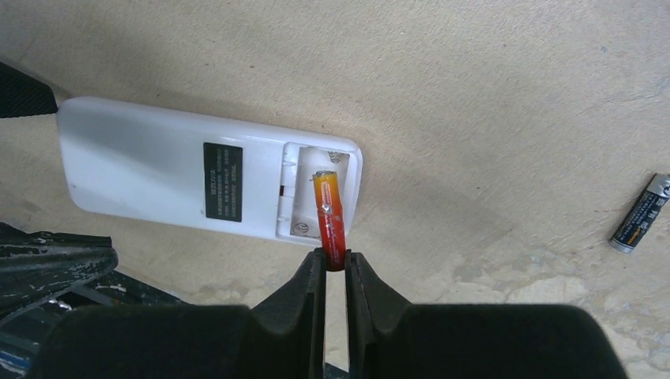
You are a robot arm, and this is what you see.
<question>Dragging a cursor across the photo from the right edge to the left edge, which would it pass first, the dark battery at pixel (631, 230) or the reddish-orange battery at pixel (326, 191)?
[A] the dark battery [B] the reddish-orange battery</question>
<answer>[A]</answer>
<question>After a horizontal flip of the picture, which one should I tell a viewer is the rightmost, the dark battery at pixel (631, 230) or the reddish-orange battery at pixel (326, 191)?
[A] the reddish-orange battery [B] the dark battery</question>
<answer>[A]</answer>
